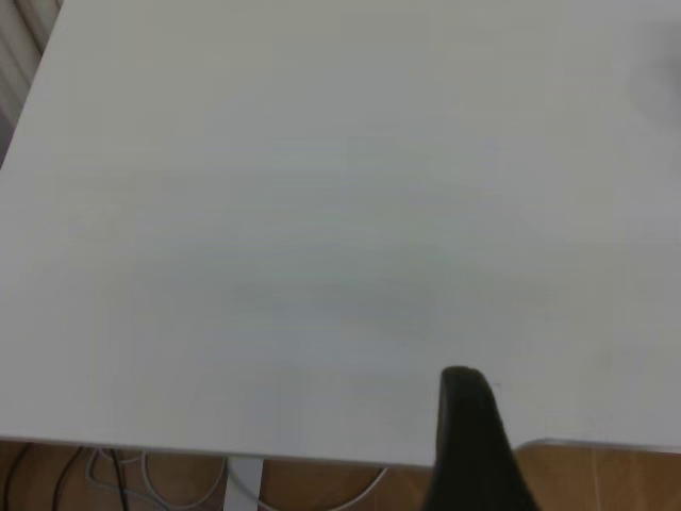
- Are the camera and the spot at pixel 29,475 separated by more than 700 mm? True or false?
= True
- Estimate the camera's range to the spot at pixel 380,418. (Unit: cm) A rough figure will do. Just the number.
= 46
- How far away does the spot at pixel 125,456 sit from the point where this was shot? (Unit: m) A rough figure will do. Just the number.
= 1.48
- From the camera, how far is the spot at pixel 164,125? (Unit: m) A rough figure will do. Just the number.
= 0.57
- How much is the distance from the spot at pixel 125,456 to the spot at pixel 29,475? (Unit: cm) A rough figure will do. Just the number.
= 21
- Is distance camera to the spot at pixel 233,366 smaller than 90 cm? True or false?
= True
